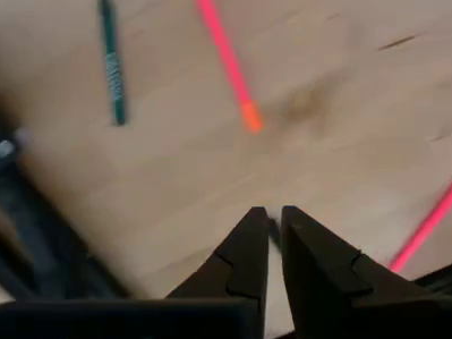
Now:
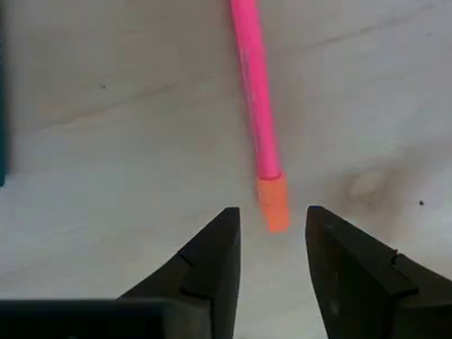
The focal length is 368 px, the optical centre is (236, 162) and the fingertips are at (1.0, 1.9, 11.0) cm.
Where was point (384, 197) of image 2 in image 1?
[314, 106]
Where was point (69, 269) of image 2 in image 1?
[159, 167]
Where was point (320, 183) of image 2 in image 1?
[276, 101]
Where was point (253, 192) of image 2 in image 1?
[239, 112]
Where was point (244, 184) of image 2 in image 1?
[233, 108]
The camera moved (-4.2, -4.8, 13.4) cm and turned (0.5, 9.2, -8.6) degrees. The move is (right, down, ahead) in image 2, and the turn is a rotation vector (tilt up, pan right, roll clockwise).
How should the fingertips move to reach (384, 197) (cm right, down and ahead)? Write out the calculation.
In image 1: (314, 106)
Lens distortion: small
Corrected for the turn = (314, 106) rotated by (-0.5, -9.2, 8.6) degrees = (261, 118)
Shift in x = 261 − 384 = -123 px
Pixels from centre = 261 − 236 = 25 px
Depth = (focal length × move right − pixels from centre × move ahead) / shift = (368 × (-4.2) − 25 × 13.4) / (-123) = (-1545.6 − 335) / (-123) = -1880.6 / (-123) = 15.3 cm
Right of the camera = (x − centre x) × depth / focal length = (384 − 236) × 15.3 / 368 = 6.2 cm
Down from the camera = (y − centre y) × depth / focal length = (197 − 162) × 15.3 / 368 = 1.5 cm
Offset = (right, down, depth) − fingertips = (6.2, 1.5, 15.3) − (1.0, 1.9, 11.0) = (5.2, -0.4, 4.3) cm
Between the fingers? no
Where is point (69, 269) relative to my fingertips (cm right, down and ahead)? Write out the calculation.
In image 1: (159, 167)
Lens distortion: small
Corrected for the turn = (159, 167) rotated by (-0.5, -9.2, 8.6) degrees = (95, 154)
Shift in y = 154 − 269 = -115 px
Pixels from centre = 154 − 162 = -8 px
Depth = (focal length × move down − pixels from centre × move ahead) / shift = (368 × (-4.8) − (-8) × 13.4) / (-115) = (-1766.4 − (-107.2)) / (-115) = -1659.2 / (-115) = 14.4 cm
Right of the camera = (x − centre x) × depth / focal length = (69 − 236) × 14.4 / 368 = -6.5 cm
Down from the camera = (y − centre y) × depth / focal length = (269 − 162) × 14.4 / 368 = 4.2 cm
Offset = (right, down, depth) − fingertips = (-6.5, 4.2, 14.4) − (1.0, 1.9, 11.0) = (-7.5, 2.3, 3.4) cm
Between the fingers? no
